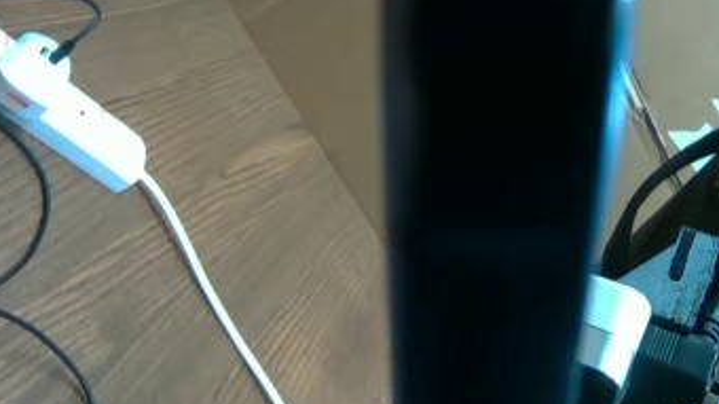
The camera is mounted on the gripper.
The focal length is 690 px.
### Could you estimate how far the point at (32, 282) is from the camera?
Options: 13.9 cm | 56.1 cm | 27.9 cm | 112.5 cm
56.1 cm

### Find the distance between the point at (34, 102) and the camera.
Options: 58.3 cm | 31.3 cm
58.3 cm

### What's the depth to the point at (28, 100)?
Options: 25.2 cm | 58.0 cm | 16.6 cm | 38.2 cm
58.0 cm

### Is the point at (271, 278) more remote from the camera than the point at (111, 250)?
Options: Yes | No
Yes

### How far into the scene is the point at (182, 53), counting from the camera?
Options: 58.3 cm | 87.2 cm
87.2 cm

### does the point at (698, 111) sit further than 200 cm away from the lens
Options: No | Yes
No

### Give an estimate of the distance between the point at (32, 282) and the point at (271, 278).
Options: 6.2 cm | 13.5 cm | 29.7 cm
29.7 cm

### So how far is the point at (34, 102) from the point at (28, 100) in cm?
0.5 cm

